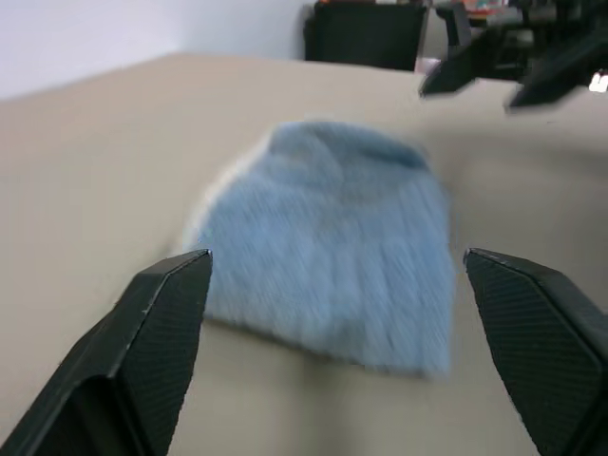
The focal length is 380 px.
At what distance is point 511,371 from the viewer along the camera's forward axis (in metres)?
0.080

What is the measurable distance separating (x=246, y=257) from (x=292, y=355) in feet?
0.149

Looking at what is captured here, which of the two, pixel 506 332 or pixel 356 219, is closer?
pixel 506 332

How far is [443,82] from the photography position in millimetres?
250

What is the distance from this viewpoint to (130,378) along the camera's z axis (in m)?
0.060

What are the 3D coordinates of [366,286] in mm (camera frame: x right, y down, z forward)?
(26, 24, 157)

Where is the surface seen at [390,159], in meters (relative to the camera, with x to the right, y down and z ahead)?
(0.058, -0.047, 0.249)

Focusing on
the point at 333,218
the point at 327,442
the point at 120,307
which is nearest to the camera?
the point at 120,307

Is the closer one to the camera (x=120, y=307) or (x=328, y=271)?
(x=120, y=307)

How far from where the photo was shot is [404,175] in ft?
0.780

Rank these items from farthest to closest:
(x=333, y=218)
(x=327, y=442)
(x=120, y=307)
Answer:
(x=333, y=218) → (x=327, y=442) → (x=120, y=307)

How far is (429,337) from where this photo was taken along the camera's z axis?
5.90 inches

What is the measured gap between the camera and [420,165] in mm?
249

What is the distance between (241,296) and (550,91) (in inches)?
7.66

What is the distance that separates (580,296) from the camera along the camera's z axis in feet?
0.225

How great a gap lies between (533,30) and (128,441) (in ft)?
0.898

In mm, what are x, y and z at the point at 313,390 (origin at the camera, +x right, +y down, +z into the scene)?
(3, 63, 146)

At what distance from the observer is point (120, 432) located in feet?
0.199

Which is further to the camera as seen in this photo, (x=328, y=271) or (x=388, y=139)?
(x=388, y=139)

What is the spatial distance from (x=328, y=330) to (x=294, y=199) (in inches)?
3.07

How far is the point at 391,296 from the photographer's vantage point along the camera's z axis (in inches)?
6.06

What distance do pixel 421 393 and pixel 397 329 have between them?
2.6cm

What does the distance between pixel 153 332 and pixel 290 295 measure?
0.091 meters
